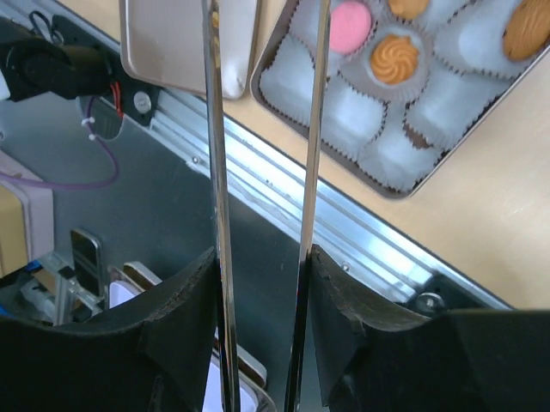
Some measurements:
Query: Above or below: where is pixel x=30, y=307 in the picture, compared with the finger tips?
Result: Below.
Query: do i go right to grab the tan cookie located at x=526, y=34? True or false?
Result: True.
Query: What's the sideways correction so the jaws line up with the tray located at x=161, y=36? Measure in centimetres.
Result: 13.3 cm to the left.
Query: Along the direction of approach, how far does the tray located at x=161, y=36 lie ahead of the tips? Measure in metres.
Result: 0.343 m.
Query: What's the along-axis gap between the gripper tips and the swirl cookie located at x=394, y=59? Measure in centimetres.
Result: 20.6 cm.
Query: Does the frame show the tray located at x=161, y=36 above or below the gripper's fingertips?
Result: Above.
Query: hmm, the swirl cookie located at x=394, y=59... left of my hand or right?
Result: Right.
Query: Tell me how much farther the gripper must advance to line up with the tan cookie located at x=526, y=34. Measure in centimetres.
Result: 16.3 cm.
